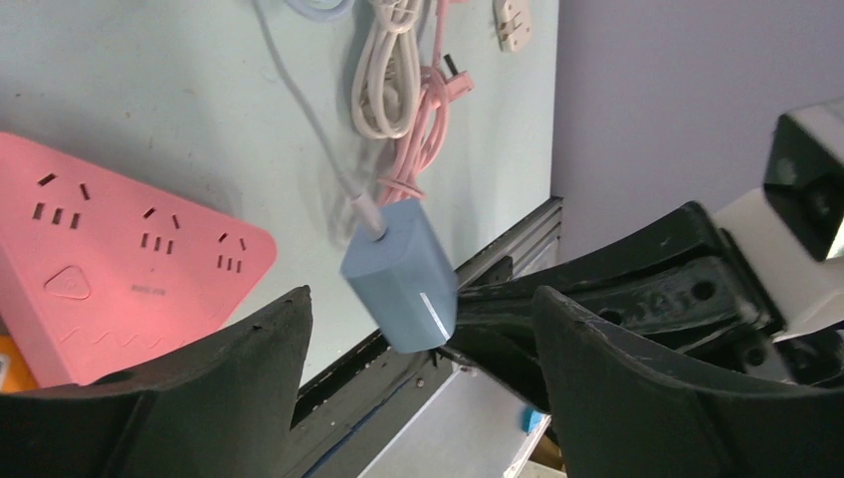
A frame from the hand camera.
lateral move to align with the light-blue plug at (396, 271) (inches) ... left by 0.3
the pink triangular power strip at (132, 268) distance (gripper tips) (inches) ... 5.7
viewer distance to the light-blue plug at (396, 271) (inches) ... 5.6
